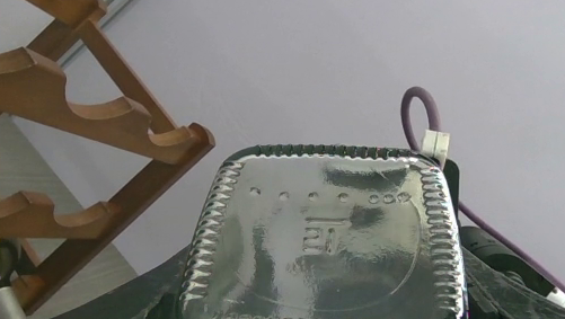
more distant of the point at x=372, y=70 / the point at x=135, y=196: the point at x=372, y=70
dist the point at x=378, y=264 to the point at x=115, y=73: 49.1 centimeters
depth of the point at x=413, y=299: 8.2 centimeters
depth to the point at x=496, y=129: 71.7 centimeters
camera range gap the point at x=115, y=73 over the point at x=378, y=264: 44.1 centimeters
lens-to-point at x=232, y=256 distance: 9.3 centimeters
